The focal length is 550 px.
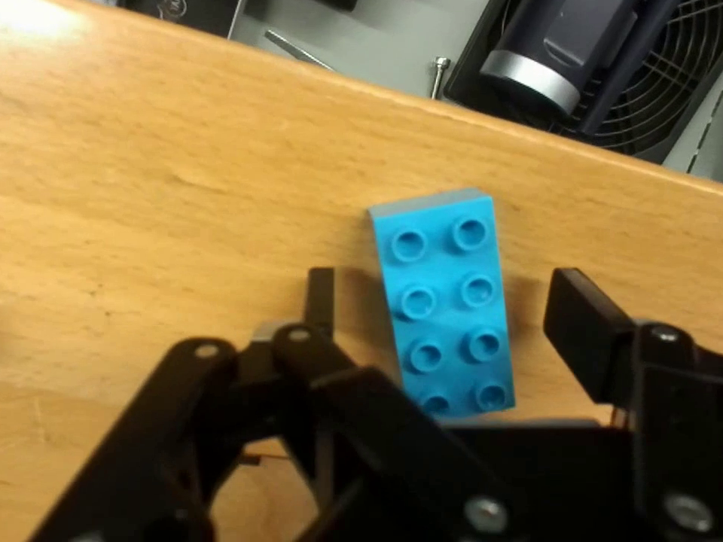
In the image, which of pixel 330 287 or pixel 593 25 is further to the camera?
pixel 593 25

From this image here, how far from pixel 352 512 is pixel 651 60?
326 millimetres

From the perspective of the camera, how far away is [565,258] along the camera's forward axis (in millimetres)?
184

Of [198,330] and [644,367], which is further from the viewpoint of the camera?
[198,330]

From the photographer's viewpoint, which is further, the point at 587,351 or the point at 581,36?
the point at 581,36

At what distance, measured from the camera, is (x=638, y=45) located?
0.295 m

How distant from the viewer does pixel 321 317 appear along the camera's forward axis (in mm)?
133

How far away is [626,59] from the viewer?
29.8 centimetres

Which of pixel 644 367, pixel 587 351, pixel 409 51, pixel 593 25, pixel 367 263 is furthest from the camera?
pixel 409 51

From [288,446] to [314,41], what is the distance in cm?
27.1

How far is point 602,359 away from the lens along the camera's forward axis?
136 mm

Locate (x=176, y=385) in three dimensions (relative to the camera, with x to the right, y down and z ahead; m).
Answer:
(-0.034, 0.021, 0.101)

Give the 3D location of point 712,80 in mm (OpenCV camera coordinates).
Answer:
(202, -110, 325)

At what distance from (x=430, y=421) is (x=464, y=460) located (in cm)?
1.2

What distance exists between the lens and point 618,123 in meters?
0.327

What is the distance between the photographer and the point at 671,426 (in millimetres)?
86

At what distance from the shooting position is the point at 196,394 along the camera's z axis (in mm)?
99

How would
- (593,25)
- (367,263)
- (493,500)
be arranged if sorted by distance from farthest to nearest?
(593,25) → (367,263) → (493,500)

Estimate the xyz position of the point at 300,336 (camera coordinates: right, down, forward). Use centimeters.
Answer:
(-1.3, 1.4, 11.9)

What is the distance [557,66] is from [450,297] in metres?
0.167

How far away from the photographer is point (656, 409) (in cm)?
9.1

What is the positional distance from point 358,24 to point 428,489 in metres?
0.309

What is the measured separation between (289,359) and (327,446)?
0.065 ft
